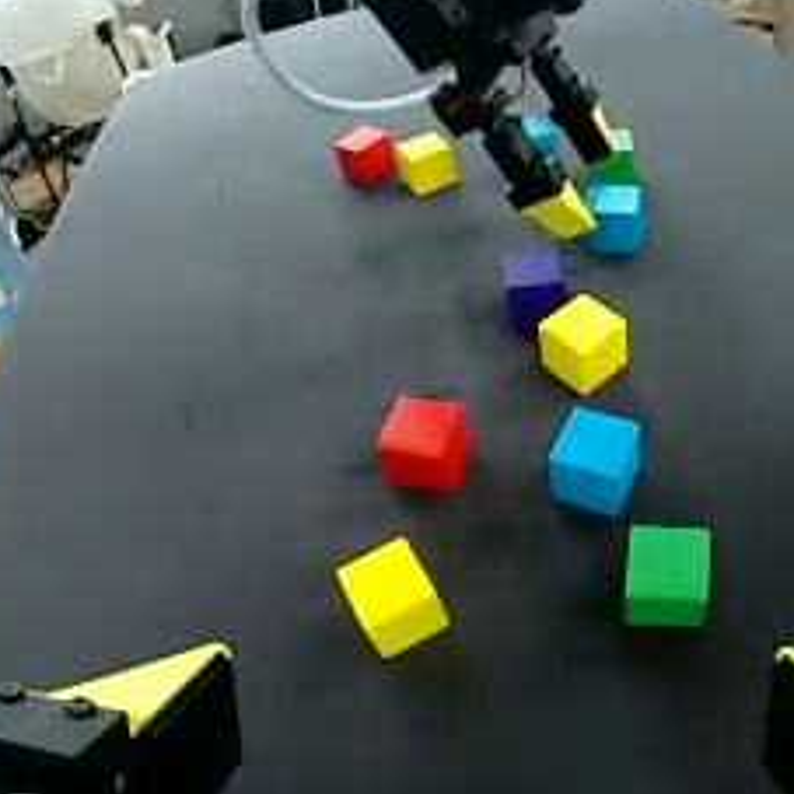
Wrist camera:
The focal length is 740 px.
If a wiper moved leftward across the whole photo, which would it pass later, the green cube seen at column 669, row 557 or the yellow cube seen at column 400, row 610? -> The yellow cube.
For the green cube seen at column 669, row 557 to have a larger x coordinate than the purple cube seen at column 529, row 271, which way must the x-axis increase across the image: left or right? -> Right.
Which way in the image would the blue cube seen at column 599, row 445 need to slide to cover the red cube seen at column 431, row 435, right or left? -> Left.
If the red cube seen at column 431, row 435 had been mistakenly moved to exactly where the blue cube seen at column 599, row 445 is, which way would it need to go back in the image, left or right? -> Left.
